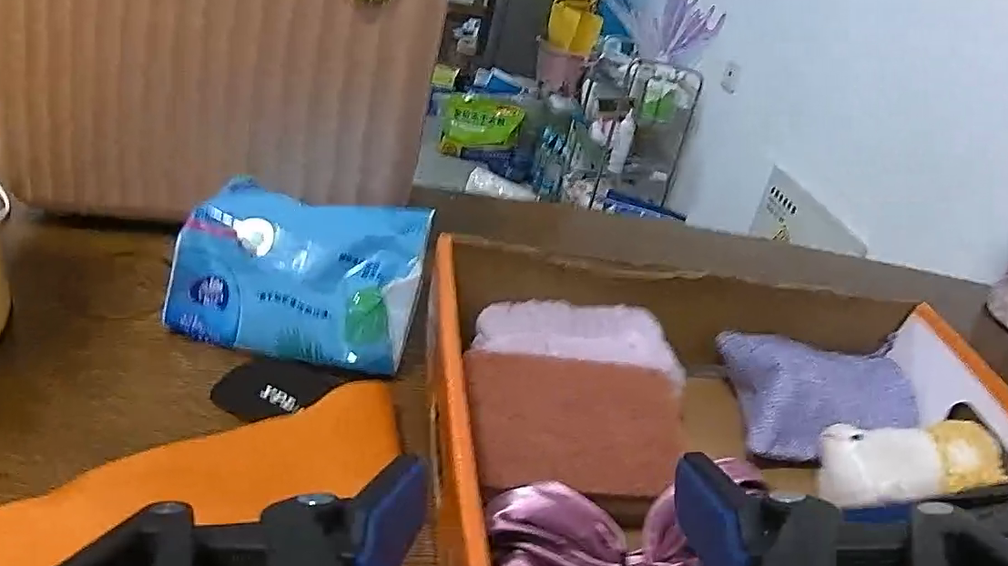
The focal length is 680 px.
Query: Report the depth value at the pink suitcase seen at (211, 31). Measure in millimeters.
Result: 335 millimeters.
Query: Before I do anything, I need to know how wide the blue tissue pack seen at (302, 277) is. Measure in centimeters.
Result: 7.8 centimeters.
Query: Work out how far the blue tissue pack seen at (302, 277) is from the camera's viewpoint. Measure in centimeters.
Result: 31.4 centimeters.
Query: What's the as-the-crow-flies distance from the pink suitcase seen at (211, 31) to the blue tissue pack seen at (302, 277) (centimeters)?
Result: 16.4 centimeters.
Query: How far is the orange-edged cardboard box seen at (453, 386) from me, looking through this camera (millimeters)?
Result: 235 millimeters.
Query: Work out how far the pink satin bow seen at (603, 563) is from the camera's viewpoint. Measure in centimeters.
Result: 22.6 centimeters.
